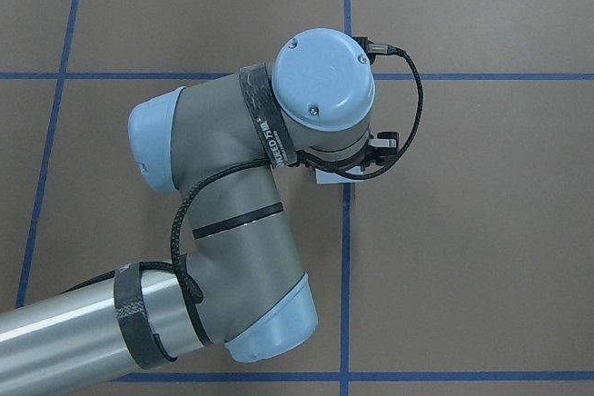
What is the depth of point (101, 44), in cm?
91.2
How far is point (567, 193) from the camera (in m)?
0.844
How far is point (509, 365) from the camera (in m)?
0.763
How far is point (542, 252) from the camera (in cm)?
81.6
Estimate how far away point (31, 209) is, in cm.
82.3
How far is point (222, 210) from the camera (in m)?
0.482
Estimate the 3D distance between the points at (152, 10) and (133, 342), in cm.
59.9
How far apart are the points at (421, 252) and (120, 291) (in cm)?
42.5
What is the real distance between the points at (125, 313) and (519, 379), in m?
0.488
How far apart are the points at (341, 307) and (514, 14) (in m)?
0.493
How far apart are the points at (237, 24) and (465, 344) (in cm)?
54.6
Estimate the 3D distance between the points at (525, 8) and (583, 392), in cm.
53.3
